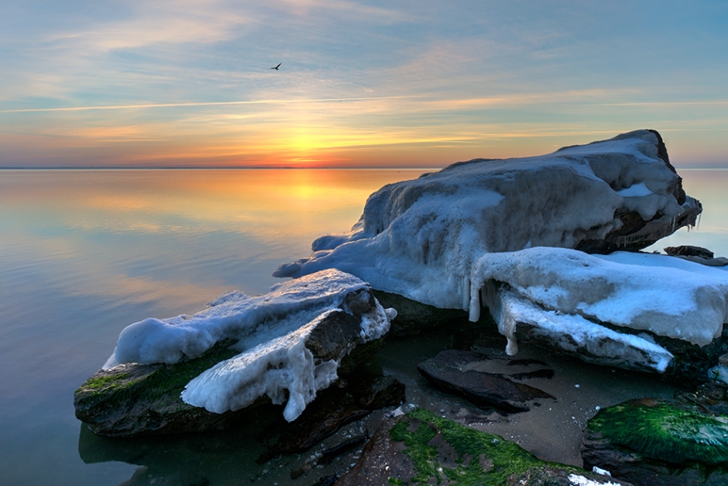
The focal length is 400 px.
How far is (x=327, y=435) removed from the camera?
5.84 m

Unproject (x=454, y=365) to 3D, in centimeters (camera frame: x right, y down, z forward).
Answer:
(168, 228, 744)

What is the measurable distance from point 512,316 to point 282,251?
42.2ft

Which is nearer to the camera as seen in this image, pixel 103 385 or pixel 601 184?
pixel 103 385

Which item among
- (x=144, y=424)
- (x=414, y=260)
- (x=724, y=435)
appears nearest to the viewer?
(x=724, y=435)

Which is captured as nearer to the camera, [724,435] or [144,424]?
[724,435]

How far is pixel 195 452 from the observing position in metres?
5.64

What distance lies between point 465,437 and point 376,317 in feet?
9.45

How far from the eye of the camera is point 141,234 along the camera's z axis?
20828 millimetres

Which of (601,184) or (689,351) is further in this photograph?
(601,184)

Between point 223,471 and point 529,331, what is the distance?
5125 millimetres

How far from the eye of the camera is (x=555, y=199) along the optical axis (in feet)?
36.3

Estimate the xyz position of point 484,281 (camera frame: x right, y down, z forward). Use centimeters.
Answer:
(246, 78, 818)

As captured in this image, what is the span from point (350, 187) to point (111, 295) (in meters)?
48.5

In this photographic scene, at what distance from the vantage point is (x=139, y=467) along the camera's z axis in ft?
17.9

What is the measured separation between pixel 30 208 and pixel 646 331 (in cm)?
3720

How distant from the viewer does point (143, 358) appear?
646 centimetres

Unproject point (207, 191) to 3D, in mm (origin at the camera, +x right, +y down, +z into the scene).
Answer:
(-19522, -6474, 49875)

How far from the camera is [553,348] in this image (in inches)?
265

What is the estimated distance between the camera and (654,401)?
5.84 m

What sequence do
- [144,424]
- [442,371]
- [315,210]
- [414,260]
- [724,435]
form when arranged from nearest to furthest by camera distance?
1. [724,435]
2. [144,424]
3. [442,371]
4. [414,260]
5. [315,210]

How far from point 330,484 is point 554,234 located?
29.7 feet

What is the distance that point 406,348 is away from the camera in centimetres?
866
